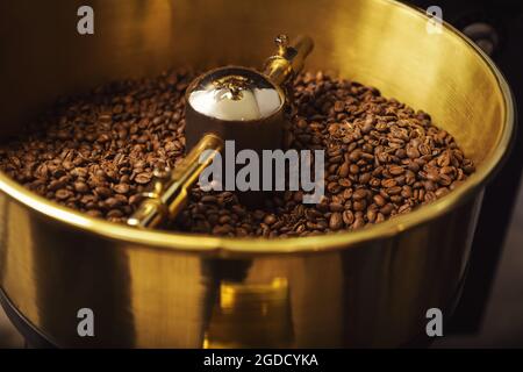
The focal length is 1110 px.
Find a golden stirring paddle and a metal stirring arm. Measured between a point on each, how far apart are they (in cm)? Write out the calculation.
Golden stirring paddle: at (224, 121), depth ~ 85.9 cm
Metal stirring arm: at (194, 163), depth ~ 80.5 cm
Difference in the image plane ~ 3.9 cm
Depth difference = 85.9 - 80.5 = 5.4 cm
Total distance = sqrt(difference in the image plane**2 + depth difference**2) = sqrt(3.9**2 + 5.4**2) = 6.7 cm
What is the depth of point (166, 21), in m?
1.007
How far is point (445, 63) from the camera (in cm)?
93.1
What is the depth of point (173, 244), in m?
0.679
